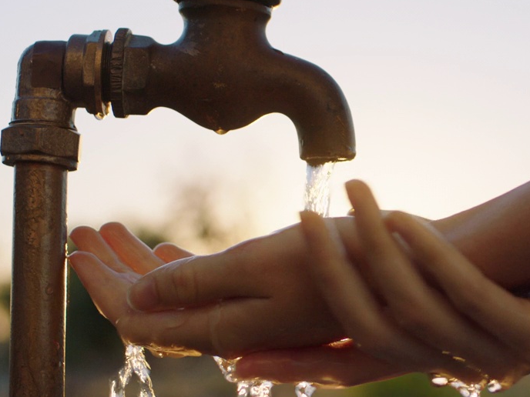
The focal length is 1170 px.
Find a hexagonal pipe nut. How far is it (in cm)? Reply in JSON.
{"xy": [40, 145], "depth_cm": 47.7}
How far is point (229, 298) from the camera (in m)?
0.414
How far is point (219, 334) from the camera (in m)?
0.413
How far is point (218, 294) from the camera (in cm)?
40.9
